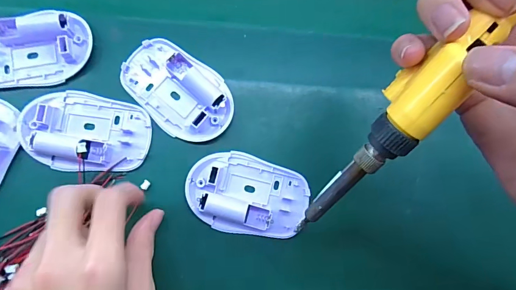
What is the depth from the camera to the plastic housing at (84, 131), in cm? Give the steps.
Edge pixels: (17, 131), (151, 131)
Real span parallel to the image plane ≈ 10.5 cm
Span in pixels = 151 − 17 = 134 px
Focal length ≈ 350 px
Distance = focal length × real span / span in pixels = 350 × 10.5 / 134 = 27.4 cm
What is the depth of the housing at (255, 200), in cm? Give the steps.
Edge pixels: (186, 175), (304, 217)
Real span parallel to the image plane ≈ 9.9 cm
Span in pixels = √((304 − 186)² + (217 − 175)²) = 125 px
Distance = focal length × real span / span in pixels = 350 × 9.9 / 125 = 27.7 cm
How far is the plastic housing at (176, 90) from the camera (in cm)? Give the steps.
Edge pixels: (137, 48), (222, 133)
Real span parallel to the image plane ≈ 9.7 cm
Span in pixels = √((222 − 137)² + (133 − 48)²) = 120 px
Distance = focal length × real span / span in pixels = 350 × 9.7 / 120 = 28.3 cm
